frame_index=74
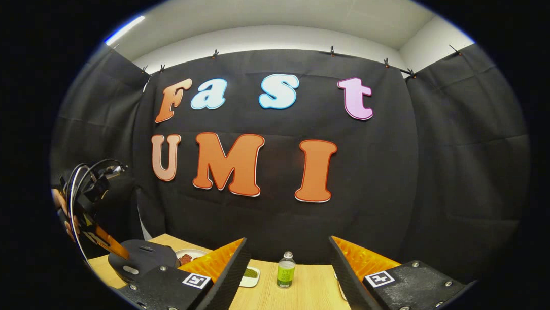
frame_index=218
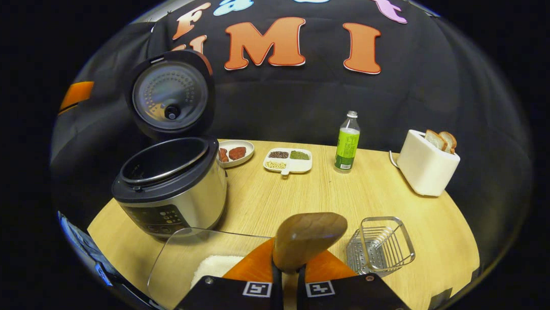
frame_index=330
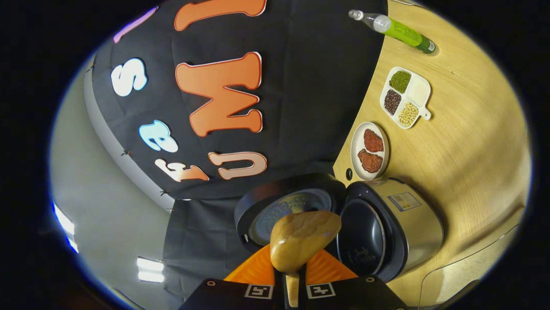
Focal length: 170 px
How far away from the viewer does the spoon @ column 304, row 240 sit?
0.078 meters
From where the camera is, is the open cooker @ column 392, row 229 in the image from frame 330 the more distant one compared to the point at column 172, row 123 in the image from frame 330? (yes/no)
No
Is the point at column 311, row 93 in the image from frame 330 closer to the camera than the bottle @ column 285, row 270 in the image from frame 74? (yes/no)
No
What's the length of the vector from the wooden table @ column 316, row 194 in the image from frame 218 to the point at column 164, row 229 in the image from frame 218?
0.359 meters
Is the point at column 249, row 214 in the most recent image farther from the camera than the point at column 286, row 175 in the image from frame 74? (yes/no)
No
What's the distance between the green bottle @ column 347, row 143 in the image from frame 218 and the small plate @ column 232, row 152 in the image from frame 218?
0.416 meters
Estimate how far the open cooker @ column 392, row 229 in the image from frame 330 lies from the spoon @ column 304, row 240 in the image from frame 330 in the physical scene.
0.206 meters
